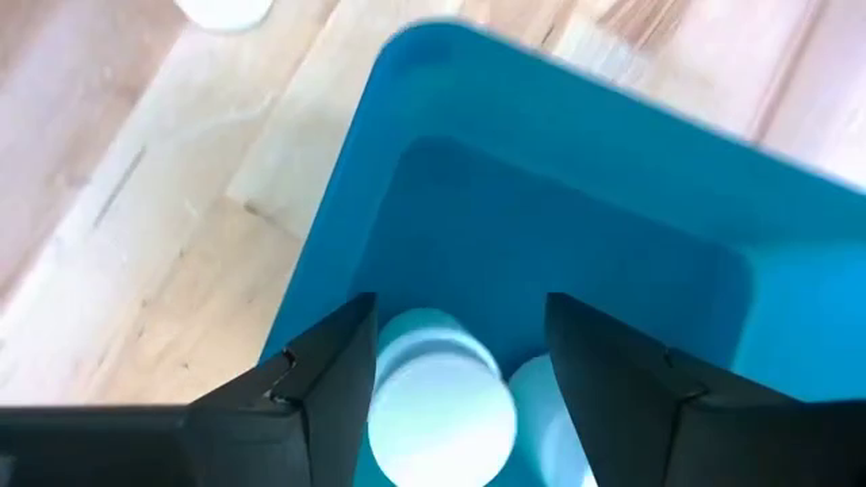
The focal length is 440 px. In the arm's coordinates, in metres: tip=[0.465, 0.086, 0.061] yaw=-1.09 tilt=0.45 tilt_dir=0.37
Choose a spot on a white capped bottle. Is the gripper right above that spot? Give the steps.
White capped bottle: pixel (440, 405)
Where the gripper would land: (448, 303)
Offset right in the picture ≈ -0.009 m
Offset up in the picture ≈ -0.019 m
Picture right, in the arm's axes = (cos(yaw), sin(yaw)) = (cos(-1.09), sin(-1.09)) = (0.462, -0.887)
Picture up, in the arm's axes = (-sin(yaw), cos(yaw)) = (0.887, 0.462)
Move = offset right · picture right + offset up · picture up = -0.009 · (0.462, -0.887) + (-0.019) · (0.887, 0.462) = (-0.021, -0.001) m
Goal = tip + move = (0.465, 0.086) + (-0.021, -0.001) = (0.444, 0.085) m
Distance to move = √((-0.021)² + (-0.001)²) = 0.021 m
Lined up (within 0.02 m)? 0.021 ≥ 0.02, so no
